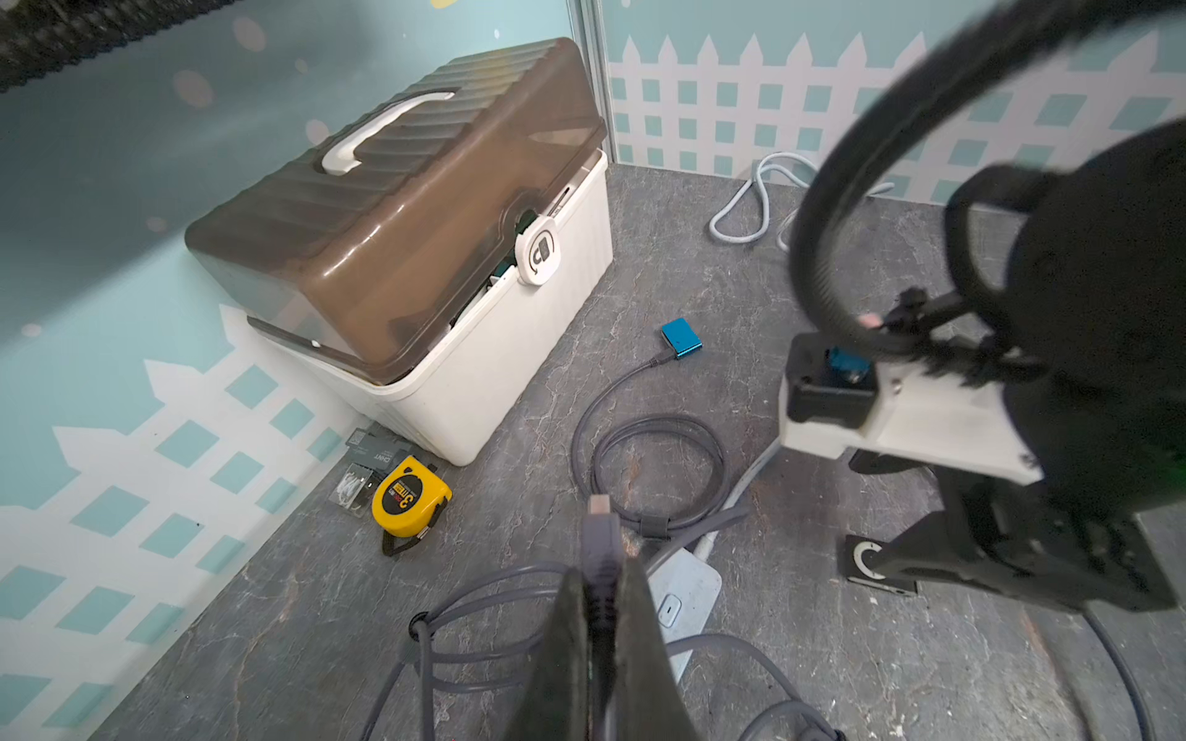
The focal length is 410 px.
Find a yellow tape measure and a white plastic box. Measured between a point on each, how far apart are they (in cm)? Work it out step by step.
Yellow tape measure: pixel (414, 495), depth ~ 35.6 cm
White plastic box: pixel (446, 405), depth ~ 32.9 cm
Difference across the image ~ 8.5 cm
Depth difference = 35.6 - 32.9 = 2.7 cm
Straight-line distance = sqrt(difference across the image**2 + depth difference**2) = sqrt(8.5**2 + 2.7**2) = 8.9 cm
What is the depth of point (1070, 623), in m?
0.260
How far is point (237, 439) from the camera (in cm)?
38.0
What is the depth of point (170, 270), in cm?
31.4
